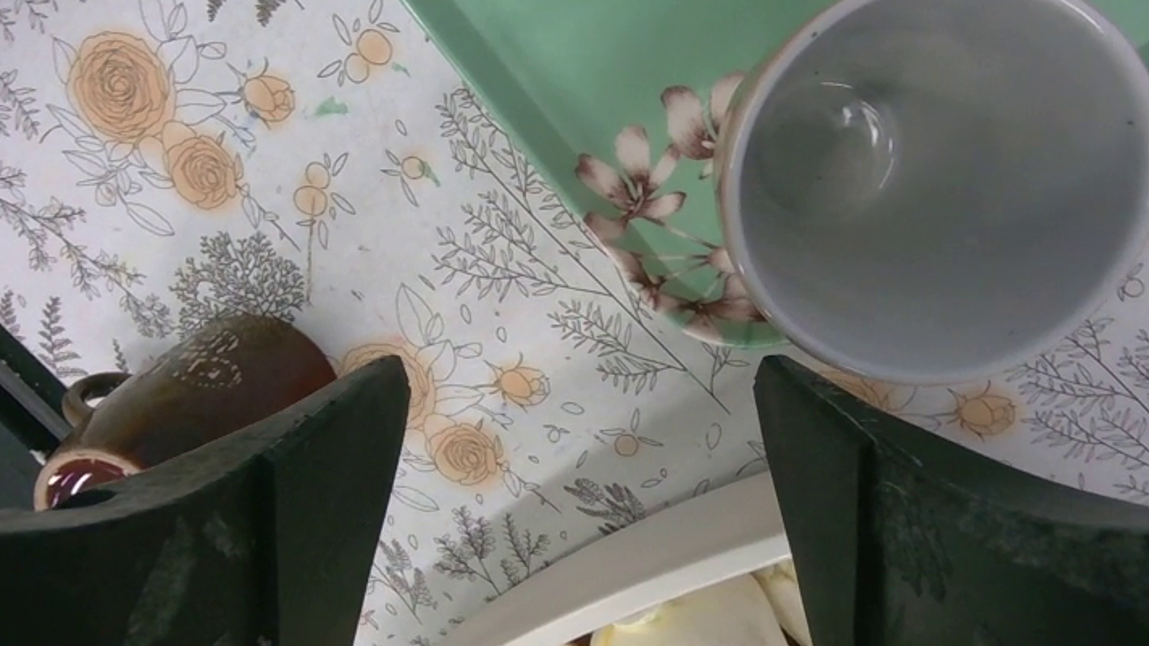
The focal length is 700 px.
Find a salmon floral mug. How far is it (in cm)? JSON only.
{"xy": [941, 142], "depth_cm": 20.8}
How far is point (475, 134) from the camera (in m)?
0.248
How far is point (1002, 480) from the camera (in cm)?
8.1
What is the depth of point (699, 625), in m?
0.210
